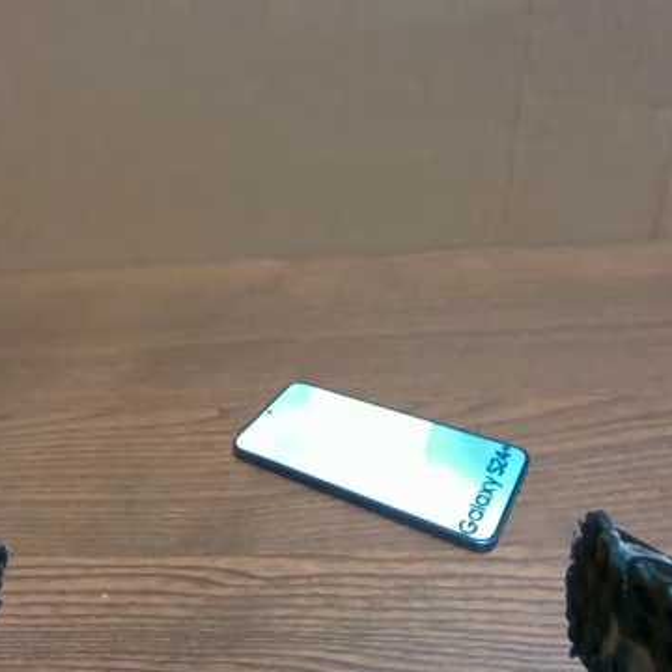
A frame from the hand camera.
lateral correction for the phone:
right
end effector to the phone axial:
0.197 m
